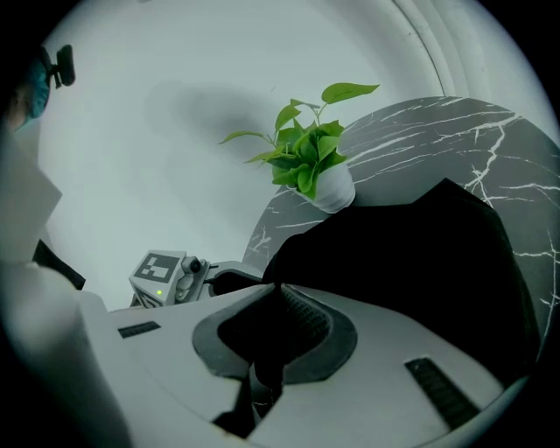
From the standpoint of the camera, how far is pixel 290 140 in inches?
7.51

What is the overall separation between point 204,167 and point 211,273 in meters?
0.453

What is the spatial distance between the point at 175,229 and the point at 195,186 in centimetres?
25.7

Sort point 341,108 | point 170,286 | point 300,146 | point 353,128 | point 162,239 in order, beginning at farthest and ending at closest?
point 162,239, point 341,108, point 353,128, point 300,146, point 170,286

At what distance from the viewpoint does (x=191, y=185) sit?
48.6 cm

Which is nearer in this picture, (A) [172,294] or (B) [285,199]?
(A) [172,294]

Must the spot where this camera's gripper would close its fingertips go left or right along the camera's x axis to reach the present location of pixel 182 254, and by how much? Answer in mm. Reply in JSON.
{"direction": "left", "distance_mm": 144}

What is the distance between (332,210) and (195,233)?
24.66 inches

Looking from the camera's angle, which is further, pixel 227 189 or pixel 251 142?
pixel 227 189

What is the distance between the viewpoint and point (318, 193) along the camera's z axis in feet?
0.641

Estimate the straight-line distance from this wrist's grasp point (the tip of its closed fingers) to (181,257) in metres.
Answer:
0.152

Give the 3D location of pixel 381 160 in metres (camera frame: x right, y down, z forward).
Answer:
(0.204, -0.122, 0.213)

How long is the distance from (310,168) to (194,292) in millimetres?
229

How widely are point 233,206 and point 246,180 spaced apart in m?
0.126

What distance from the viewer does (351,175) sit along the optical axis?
26.3 cm

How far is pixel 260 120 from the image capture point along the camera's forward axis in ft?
1.399

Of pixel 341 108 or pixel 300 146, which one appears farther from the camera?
pixel 341 108

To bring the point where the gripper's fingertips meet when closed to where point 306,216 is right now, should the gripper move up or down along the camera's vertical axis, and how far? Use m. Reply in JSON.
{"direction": "up", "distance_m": 0.065}

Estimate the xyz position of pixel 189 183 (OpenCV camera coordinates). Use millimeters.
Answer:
(-379, -160, 479)

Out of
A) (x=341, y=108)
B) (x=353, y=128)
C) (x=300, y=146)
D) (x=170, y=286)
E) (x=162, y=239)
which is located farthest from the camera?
(x=162, y=239)

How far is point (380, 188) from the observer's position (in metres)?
0.190

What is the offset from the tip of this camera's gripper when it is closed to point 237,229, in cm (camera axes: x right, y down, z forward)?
(-19.6, -1.4, 50.8)

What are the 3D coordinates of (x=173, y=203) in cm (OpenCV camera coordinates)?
(-47.8, -8.2, 49.9)

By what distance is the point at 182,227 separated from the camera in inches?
22.05

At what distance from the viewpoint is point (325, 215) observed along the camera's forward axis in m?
0.260

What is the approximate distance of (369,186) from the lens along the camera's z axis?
0.210 meters

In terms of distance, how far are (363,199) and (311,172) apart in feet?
0.387
